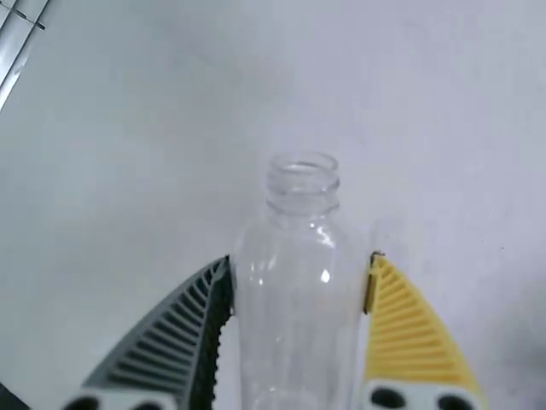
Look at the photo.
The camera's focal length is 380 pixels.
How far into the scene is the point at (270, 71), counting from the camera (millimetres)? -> Somewhere near 276 millimetres.
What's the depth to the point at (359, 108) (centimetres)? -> The camera is 26.8 centimetres from the point at (359, 108).
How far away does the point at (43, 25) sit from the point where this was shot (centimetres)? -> It's about 30.0 centimetres away.
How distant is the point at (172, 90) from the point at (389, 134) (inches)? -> I'd say 6.3 inches.
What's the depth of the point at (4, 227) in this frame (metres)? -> Roughly 0.299 metres from the viewpoint.
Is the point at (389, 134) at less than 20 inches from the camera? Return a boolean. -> true
